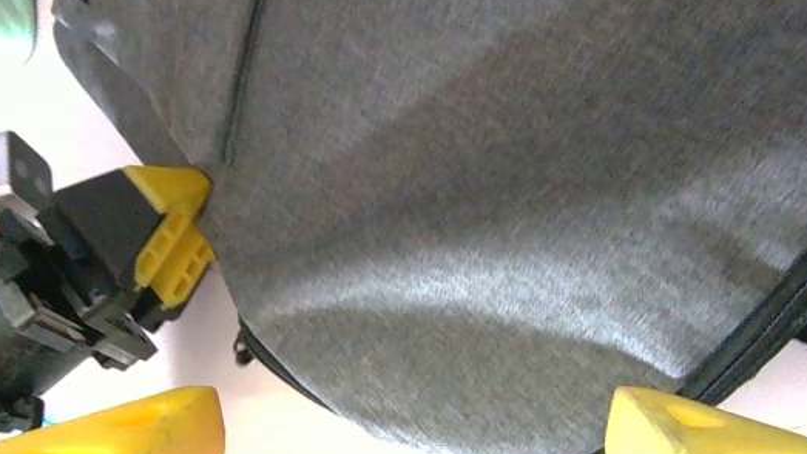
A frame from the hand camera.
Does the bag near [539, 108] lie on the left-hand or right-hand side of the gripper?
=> Right, judging by the image.
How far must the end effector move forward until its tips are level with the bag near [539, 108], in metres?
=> Approximately 0.099 m.
